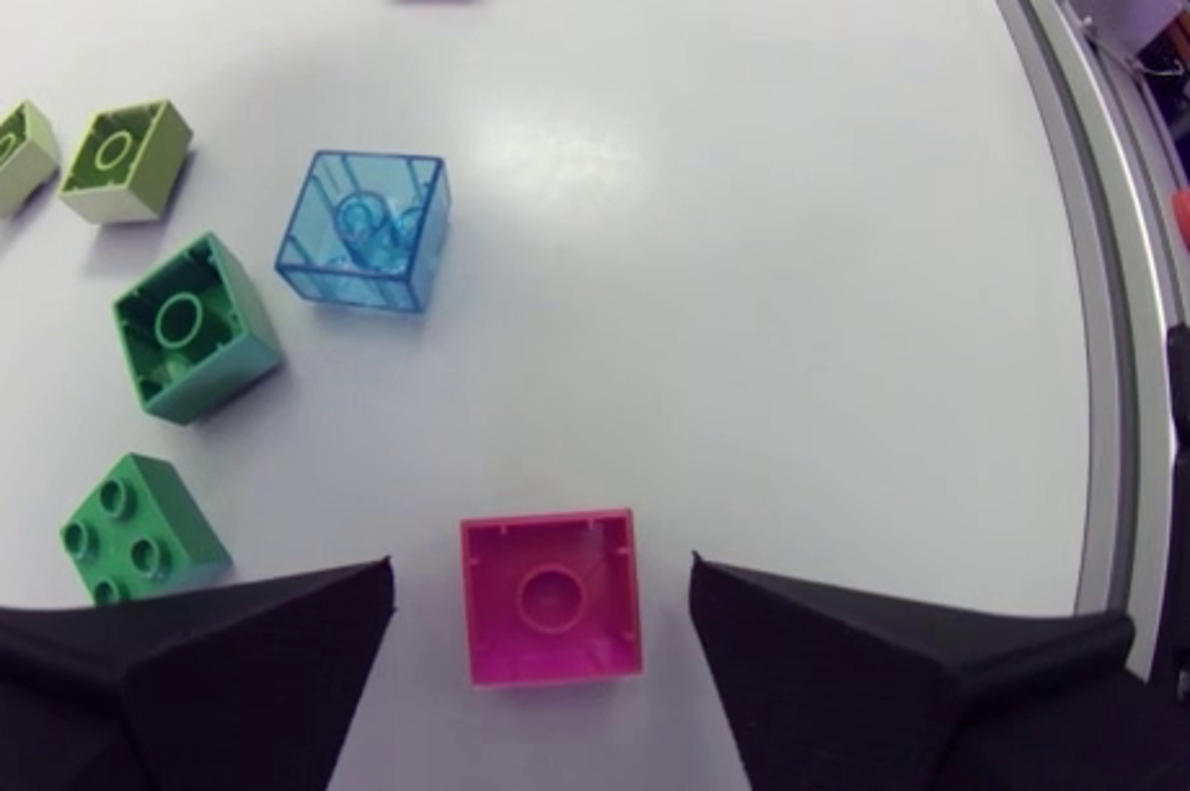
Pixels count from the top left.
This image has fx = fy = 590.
1. Suppose a camera move to centre the lime brick at x=125, y=156 is too small. Which side of centre will the lime brick at x=125, y=156 still be on, left or right?
left
2. If you sort the green four-stud brick at x=146, y=528 and the magenta brick at x=552, y=621 by negative x ascending, which is at index 0, the green four-stud brick at x=146, y=528 or the magenta brick at x=552, y=621?
the magenta brick
3. With pixel x growing to the right, is the x of the lime brick at x=125, y=156 minus the x of the magenta brick at x=552, y=621 positive or negative?
negative
4. If the photo were mistakenly rotated 180 degrees and then flipped left-to-right, which side of centre would the dark green brick at x=195, y=326 be on, right or left?
left
5. For a grab at the centre of this view, which way would the grab be too far relative to the green four-stud brick at x=146, y=528, right or left?
right
